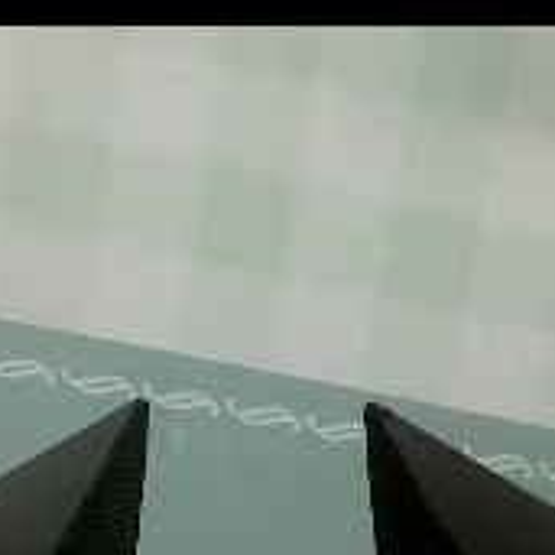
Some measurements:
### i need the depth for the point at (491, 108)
32.4 cm.

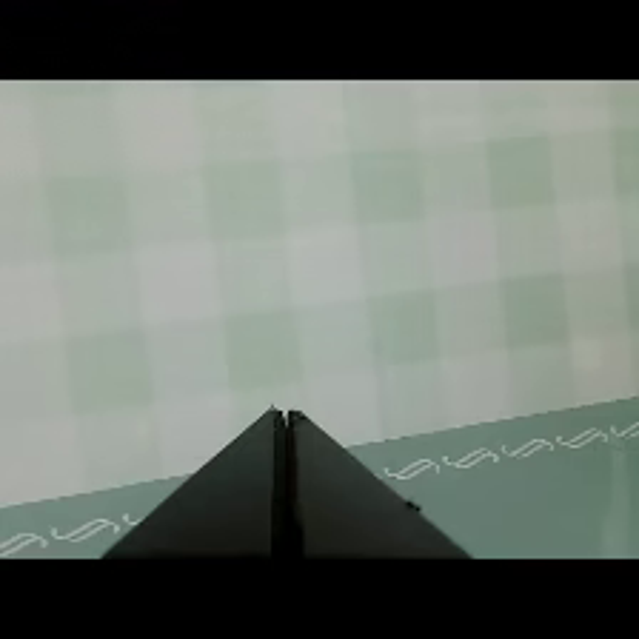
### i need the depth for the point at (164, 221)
34.9 cm.

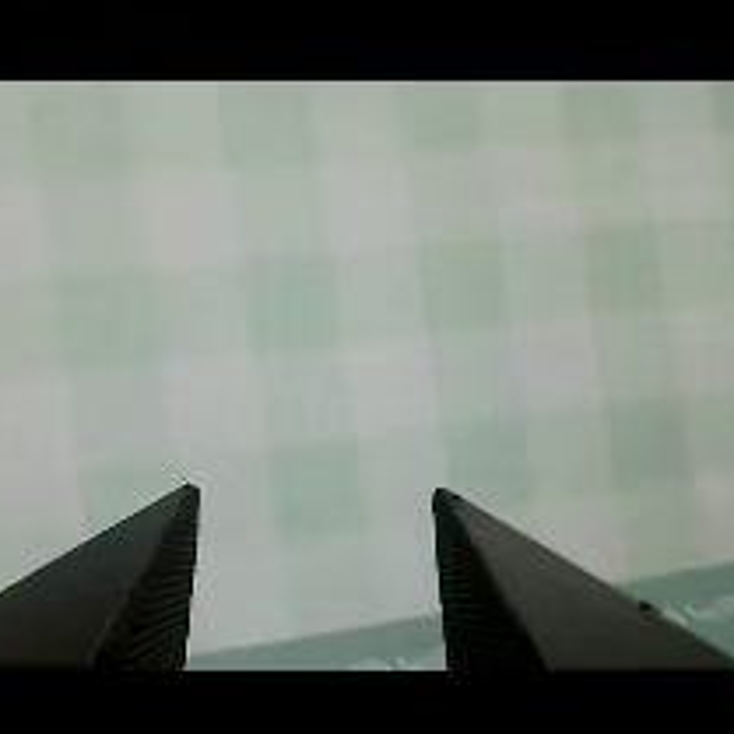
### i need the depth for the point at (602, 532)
38.3 cm.

